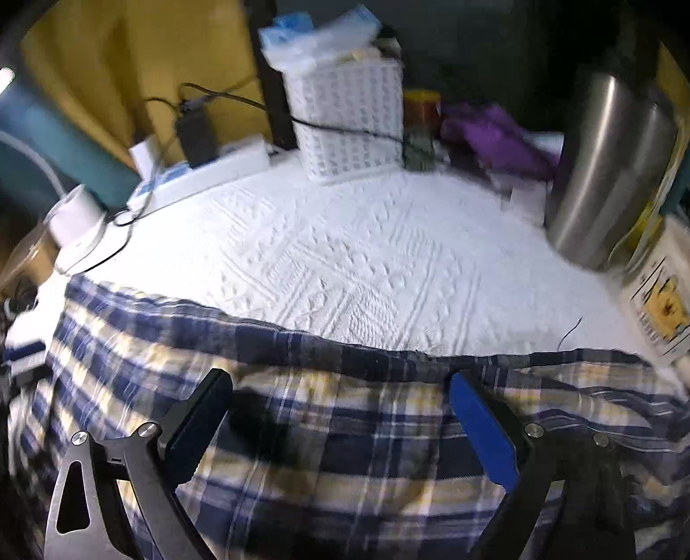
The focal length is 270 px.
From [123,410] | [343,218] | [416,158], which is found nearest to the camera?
[123,410]

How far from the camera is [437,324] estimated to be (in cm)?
15.2

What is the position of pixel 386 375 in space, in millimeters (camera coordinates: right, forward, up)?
(19, 118, -43)

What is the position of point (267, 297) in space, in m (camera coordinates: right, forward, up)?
(-0.051, 0.175, -0.012)

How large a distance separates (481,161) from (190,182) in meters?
0.33

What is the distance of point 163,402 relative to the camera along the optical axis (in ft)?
0.37

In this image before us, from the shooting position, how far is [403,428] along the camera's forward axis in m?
0.10

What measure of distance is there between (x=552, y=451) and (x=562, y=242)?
18.5 centimetres

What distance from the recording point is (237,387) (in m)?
0.12

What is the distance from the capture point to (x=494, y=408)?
0.08 metres

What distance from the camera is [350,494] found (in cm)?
8.6

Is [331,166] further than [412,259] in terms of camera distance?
Yes

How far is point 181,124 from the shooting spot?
0.751 feet

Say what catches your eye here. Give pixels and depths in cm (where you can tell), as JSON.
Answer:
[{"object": "cover", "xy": [343, 258], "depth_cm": 19.0}, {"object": "white lattice basket", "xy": [352, 121], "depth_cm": 21.1}, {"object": "steel tumbler", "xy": [609, 170]}, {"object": "pants", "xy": [352, 449], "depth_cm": 9.9}, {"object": "labelled bottle", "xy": [667, 298]}]

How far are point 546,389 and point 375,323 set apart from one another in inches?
4.14

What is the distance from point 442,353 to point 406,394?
0.04m

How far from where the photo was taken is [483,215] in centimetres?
20.9

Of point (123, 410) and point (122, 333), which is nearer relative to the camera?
point (123, 410)
